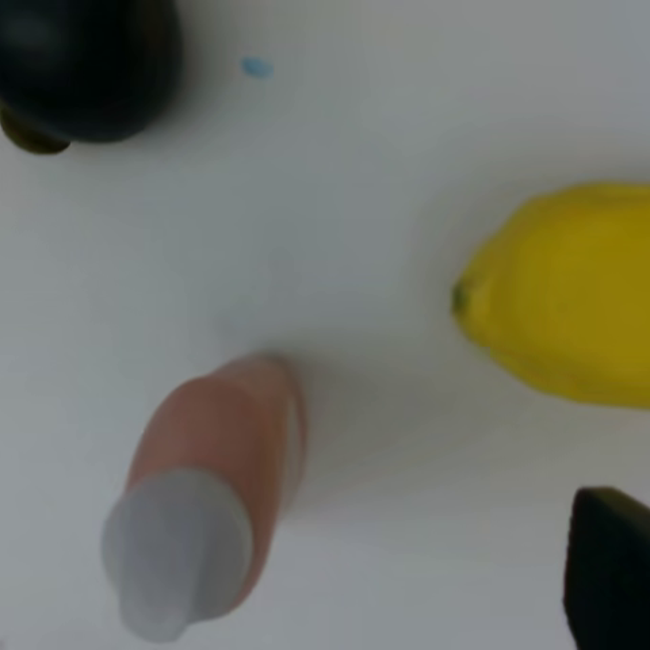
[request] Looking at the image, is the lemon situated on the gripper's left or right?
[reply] Aligning the TCP with the lemon requires a shift to the right.
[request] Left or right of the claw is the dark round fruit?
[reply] Horizontally, the dark round fruit is offset from the gripper to the left.
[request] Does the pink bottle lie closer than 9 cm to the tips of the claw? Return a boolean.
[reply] True
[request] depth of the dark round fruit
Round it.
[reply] From the lens, the dark round fruit is about 21 cm away.
